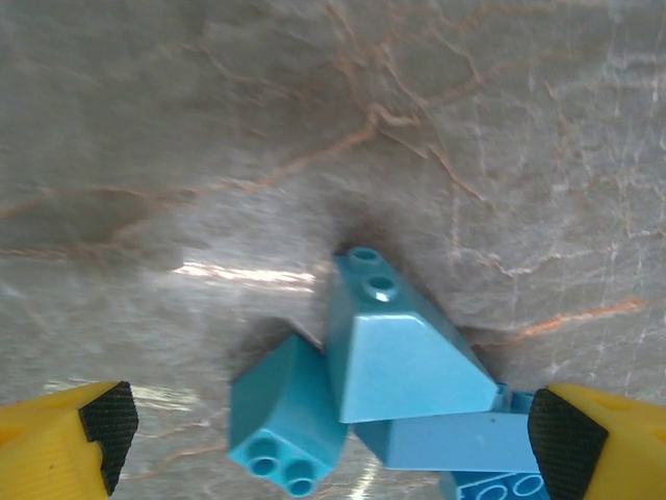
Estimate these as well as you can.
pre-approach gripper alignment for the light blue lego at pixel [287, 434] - 1.3 centimeters left, 2.9 centimeters down
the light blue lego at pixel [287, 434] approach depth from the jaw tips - 1.5 centimeters
